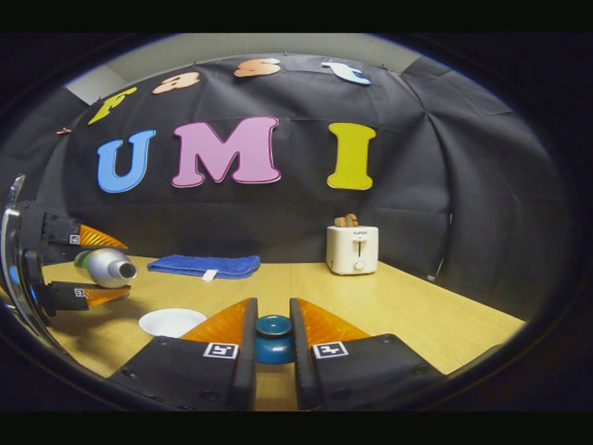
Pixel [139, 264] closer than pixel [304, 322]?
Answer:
no
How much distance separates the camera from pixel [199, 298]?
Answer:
about 30.5 cm
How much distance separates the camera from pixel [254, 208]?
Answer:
about 60.8 cm
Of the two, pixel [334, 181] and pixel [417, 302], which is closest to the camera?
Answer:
pixel [417, 302]
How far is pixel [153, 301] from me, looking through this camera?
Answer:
about 24.5 cm
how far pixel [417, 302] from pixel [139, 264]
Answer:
about 83.3 cm
